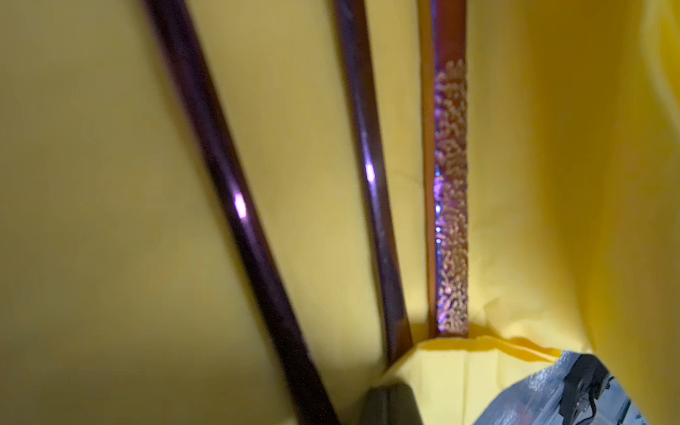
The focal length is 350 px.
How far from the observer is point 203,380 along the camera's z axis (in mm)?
61

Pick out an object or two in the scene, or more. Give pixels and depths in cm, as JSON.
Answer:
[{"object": "paper napkin", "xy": [42, 174], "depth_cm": 4.1}, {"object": "utensils", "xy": [358, 94], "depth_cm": 5.8}]

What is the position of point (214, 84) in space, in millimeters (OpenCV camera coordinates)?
(-16, -15, 46)

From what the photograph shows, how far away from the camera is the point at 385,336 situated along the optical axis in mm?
87

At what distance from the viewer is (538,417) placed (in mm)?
223

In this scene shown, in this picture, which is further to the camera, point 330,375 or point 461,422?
point 461,422

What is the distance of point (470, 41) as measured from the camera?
65 mm

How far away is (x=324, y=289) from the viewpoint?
0.070 m

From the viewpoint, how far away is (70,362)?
4.8cm

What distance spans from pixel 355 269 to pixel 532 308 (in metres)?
0.064

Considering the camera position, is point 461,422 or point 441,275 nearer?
point 441,275

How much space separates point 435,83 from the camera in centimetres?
6.6

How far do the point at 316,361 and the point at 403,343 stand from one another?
0.028 metres

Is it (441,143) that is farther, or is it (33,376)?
(441,143)

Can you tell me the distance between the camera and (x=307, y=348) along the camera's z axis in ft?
0.234

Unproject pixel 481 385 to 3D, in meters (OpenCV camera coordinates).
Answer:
(0.049, 0.055, 0.114)

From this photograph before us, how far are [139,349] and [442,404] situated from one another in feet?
0.297
